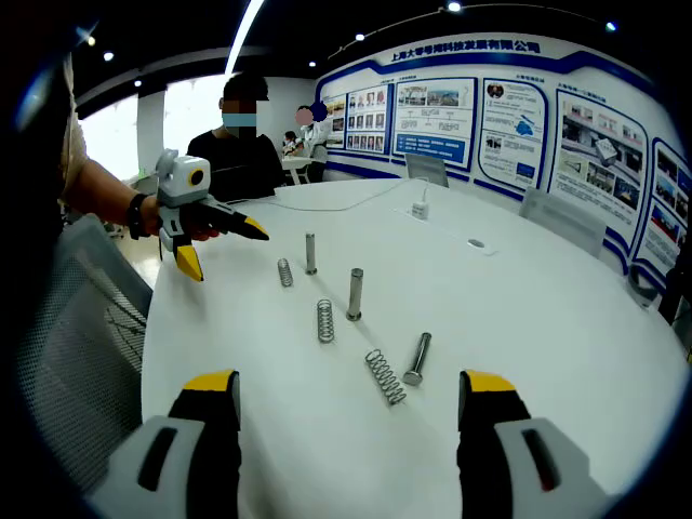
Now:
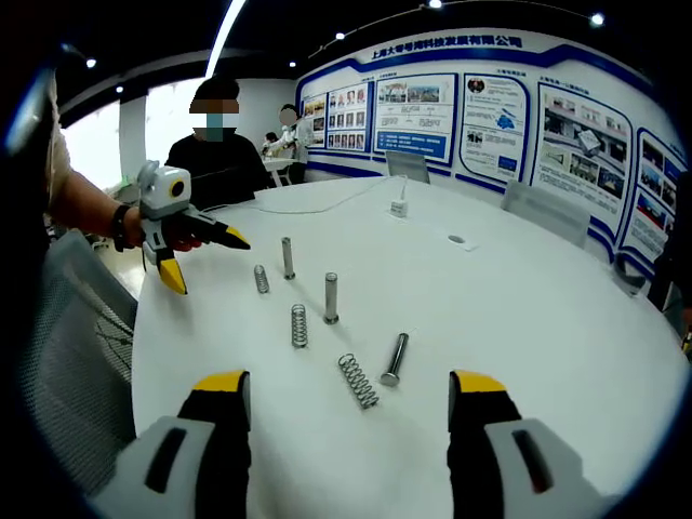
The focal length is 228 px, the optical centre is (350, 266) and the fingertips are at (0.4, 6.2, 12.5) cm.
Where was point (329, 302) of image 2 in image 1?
[353, 298]
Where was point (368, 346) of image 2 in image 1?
[388, 344]
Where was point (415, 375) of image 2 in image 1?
[436, 374]
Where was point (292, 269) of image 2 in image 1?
[314, 265]
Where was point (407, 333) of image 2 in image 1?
[430, 333]
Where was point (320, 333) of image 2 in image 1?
[343, 329]
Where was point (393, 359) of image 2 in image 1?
[416, 358]
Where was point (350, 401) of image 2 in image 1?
[377, 398]
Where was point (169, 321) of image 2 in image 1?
[184, 308]
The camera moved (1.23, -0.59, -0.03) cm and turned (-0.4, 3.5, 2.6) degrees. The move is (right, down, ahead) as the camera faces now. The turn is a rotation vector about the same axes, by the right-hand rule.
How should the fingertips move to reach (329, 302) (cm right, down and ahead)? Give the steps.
Same point in image 1: (353, 298)
Lens distortion: too large to triangulate
Estimated depth ≈ 22.7 cm
Right of the camera = (x - centre x) * depth / focal length = (329 - 350) * 22.7 / 228 = -2.1 cm
Down from the camera = (y - centre y) * depth / focal length = (302 - 266) * 22.7 / 228 = 3.6 cm
Offset = (right, down, depth) - fingertips = (-2.1, 3.6, 22.7) - (0.4, 6.2, 12.5) = (-2.5, -2.6, 10.2) cm
Between the fingers? no
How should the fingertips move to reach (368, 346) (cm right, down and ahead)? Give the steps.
Same point in image 1: (388, 344)
Lens distortion: too large to triangulate
Estimated depth ≈ 21.5 cm
Right of the camera ≈ 1.7 cm
Down from the camera ≈ 7.9 cm
Offset = (right, down, depth) - fingertips = (1.7, 7.9, 21.5) - (0.4, 6.2, 12.5) = (1.3, 1.7, 9.0) cm
Between the fingers? no
